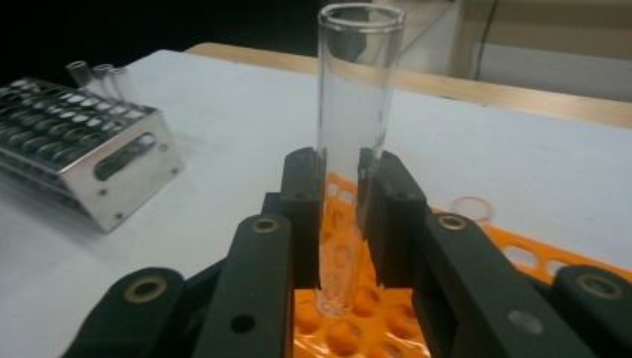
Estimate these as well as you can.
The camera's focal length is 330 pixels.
**Question:** Please report the distance between the lens and the surface at (254, 161). Measure in centimetres. Roughly is fine.
**Answer:** 35 centimeters

**Question:** Please report the distance between the lens and the surface at (148, 15). Measure in centimetres. Roughly is fine.
**Answer:** 95 centimeters

**Question:** Please report the distance between the lens and the surface at (392, 32). Measure in centimetres. Roughly is fine.
**Answer:** 7 centimeters

**Question:** Please report the distance between the lens and the surface at (291, 84). Measure in centimetres. Roughly is fine.
**Answer:** 48 centimeters

**Question:** Please report the distance between the lens and the surface at (292, 140). Measure in centimetres. Roughly is fine.
**Answer:** 38 centimeters

**Question:** Please report the distance between the lens and the surface at (406, 94). Measure in centimetres. Roughly is fine.
**Answer:** 43 centimeters

**Question:** how about the surface at (118, 248), is it farther than 70 centimeters from the camera
Write 1 for yes and 0 for no.
**Answer:** 0

